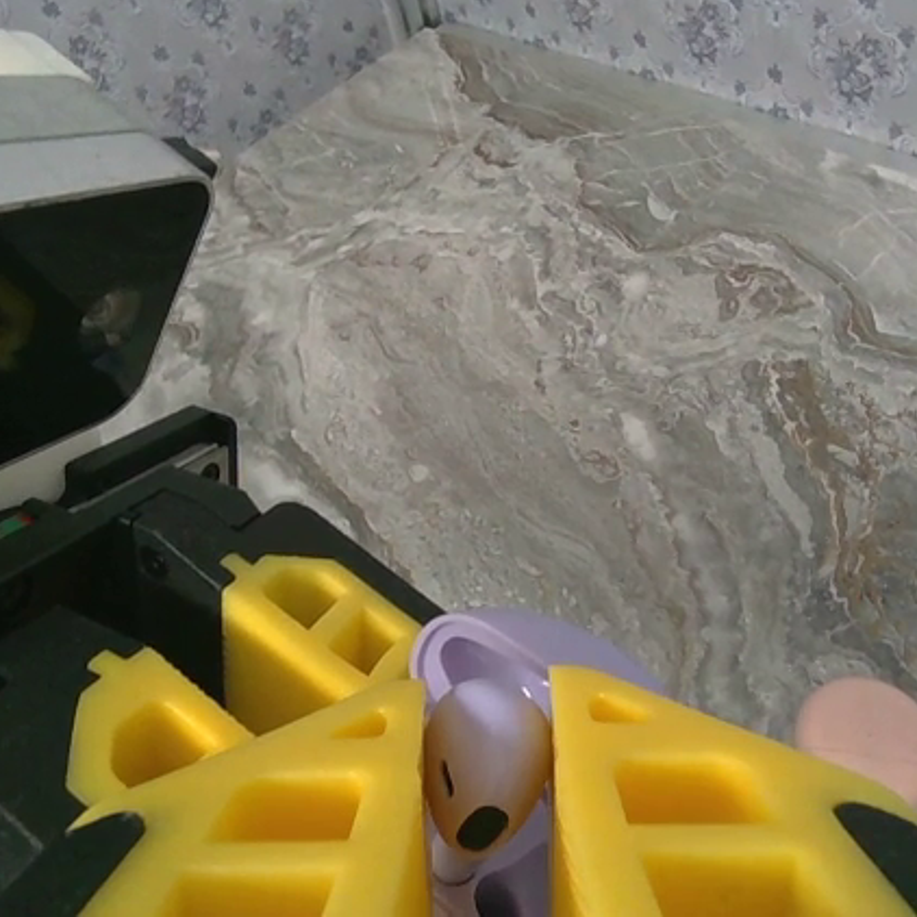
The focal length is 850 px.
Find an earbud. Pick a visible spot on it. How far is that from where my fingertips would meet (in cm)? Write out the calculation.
Where the fingertips would meet: at (486, 717), depth ≈ 9.3 cm
Earbud: at (485, 733), depth ≈ 8.0 cm
Forward = object depth − fingertip depth = 8.0 − 9.3 = -1.3 cm
Right of the fingertips ≈ 0.0 cm
Down from the fingertips ≈ -0.3 cm
Total distance = √(forward² + right² + down²) = √((-1.3)² + 0.0² + (-0.3)²) = 1.3 cm
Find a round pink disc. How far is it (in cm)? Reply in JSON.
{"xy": [857, 722], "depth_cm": 30.7}
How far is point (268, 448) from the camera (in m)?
0.479
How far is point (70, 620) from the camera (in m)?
0.112
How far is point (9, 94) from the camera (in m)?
0.092
